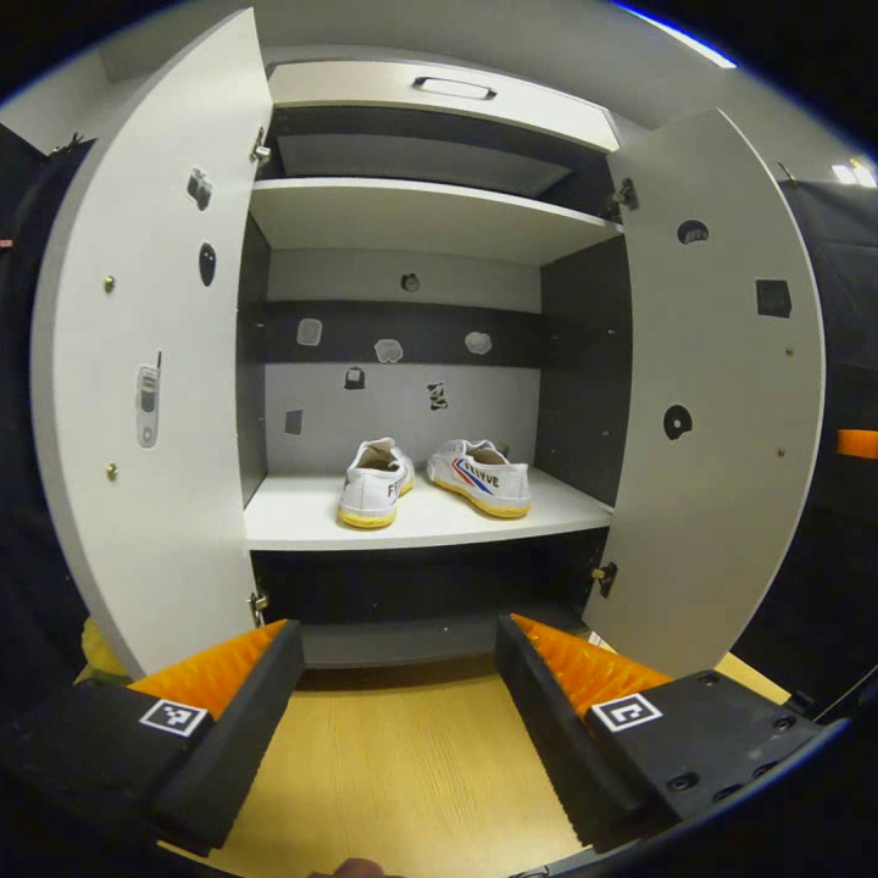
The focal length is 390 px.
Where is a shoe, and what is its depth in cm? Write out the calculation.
Pixel: (379, 477)
Edge pixels: (347, 469), (398, 496)
Size in pixels = sqrt((398 - 347)**2 + (496 - 469)**2) = 58 px
True size ~ 6.8 cm
Distance from the camera = focal length * true size / size in pixels = 390 * 6.8 / 58 = 45.7 cm
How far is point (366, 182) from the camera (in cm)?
36.4
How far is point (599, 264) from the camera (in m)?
0.448
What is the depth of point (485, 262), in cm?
61.1
